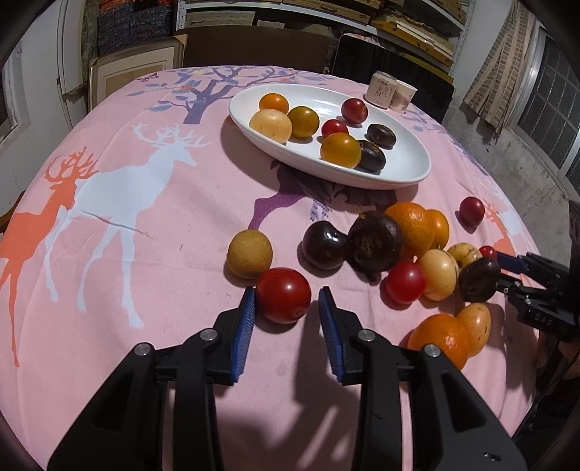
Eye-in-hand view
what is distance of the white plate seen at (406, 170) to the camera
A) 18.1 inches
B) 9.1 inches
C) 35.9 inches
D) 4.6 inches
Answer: B) 9.1 inches
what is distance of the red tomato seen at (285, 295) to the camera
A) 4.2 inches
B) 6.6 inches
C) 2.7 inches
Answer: A) 4.2 inches
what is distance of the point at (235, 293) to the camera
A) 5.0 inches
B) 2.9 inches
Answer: A) 5.0 inches
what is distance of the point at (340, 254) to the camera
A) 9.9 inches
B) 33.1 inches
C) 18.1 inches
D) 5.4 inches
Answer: D) 5.4 inches
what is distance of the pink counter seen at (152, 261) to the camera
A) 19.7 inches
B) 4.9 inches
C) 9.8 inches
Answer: B) 4.9 inches
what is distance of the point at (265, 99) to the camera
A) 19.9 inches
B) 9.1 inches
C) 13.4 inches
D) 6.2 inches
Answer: B) 9.1 inches
